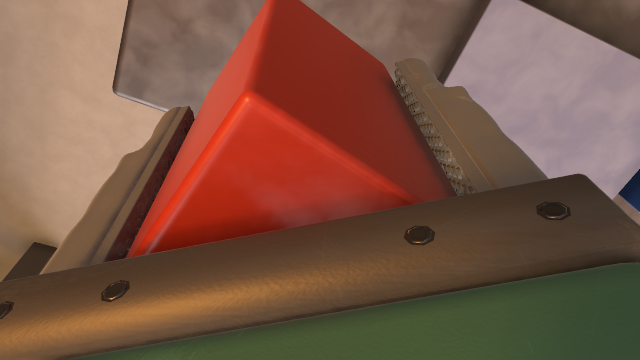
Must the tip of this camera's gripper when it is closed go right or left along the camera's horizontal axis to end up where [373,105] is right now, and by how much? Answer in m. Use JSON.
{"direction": "right", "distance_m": 0.025}

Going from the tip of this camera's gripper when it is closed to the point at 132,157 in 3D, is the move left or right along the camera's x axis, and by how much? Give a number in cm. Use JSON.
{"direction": "left", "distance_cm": 5.2}

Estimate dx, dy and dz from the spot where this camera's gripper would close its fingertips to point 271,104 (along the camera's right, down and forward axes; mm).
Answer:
(1, 16, -107)

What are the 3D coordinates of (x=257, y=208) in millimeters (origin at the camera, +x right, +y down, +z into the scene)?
(-12, 6, 86)

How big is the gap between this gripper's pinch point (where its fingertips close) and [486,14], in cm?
37.1

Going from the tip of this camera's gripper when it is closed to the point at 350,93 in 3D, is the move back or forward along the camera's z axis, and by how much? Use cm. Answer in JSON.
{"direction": "back", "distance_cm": 6.6}

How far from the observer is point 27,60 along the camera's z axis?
90.8 cm

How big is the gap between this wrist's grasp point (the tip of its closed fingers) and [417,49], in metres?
0.37

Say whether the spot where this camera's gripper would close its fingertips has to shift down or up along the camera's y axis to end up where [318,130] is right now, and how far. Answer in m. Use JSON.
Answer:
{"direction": "down", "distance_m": 0.020}

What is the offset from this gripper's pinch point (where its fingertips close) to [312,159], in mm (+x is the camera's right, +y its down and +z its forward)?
(8, 25, -103)

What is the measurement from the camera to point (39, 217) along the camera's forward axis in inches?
43.47

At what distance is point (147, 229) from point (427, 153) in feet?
0.24

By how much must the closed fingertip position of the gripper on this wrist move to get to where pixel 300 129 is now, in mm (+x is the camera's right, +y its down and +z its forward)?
(6, 20, -105)

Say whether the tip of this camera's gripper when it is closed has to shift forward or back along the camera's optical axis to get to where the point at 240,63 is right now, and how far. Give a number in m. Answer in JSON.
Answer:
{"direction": "back", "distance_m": 0.067}

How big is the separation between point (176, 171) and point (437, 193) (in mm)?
64

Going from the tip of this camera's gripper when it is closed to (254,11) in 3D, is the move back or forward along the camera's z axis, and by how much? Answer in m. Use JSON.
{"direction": "forward", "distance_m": 0.298}

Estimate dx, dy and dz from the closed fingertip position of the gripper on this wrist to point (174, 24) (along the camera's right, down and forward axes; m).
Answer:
(-0.150, -0.142, 0.301)

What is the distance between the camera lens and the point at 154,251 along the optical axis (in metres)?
0.09

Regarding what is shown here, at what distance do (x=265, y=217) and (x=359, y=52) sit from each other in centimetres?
11.6

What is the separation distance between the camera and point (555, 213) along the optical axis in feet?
0.22
